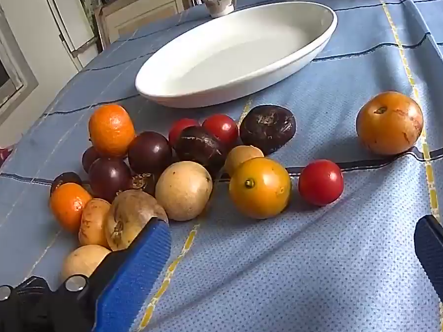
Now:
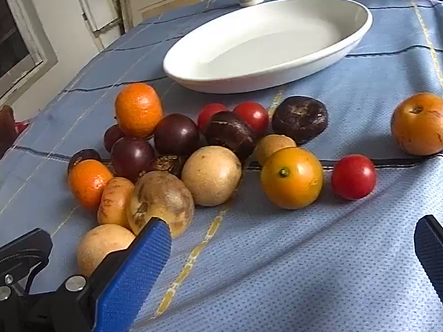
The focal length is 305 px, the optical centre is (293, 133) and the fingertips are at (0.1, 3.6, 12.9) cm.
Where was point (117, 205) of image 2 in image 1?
[96, 226]
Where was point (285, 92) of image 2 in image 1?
[254, 101]
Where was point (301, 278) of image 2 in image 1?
[271, 287]
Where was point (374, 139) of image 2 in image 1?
[342, 142]
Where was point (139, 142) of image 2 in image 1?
[114, 161]
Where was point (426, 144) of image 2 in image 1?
[393, 143]
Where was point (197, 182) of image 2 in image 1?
[170, 198]
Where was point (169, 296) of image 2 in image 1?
[150, 311]
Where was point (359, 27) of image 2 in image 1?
[324, 30]
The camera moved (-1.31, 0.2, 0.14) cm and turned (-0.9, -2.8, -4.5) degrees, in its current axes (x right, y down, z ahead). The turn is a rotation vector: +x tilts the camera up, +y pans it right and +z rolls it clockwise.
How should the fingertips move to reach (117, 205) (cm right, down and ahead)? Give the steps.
In image 1: (96, 226)
Lens distortion: too large to triangulate
Depth by eye ≈ 17.4 cm
Right of the camera ≈ -11.7 cm
Down from the camera ≈ 4.8 cm
Offset = (right, down, depth) - fingertips = (-11.7, 4.8, 17.4) - (0.1, 3.6, 12.9) = (-11.8, 1.2, 4.5) cm
Between the fingers? no
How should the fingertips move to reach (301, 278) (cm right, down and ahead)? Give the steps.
In image 1: (271, 287)
Lens distortion: too large to triangulate
Depth by eye ≈ 13.4 cm
Right of the camera ≈ 0.3 cm
Down from the camera ≈ 6.9 cm
Offset = (right, down, depth) - fingertips = (0.3, 6.9, 13.4) - (0.1, 3.6, 12.9) = (0.2, 3.3, 0.5) cm
Between the fingers? no
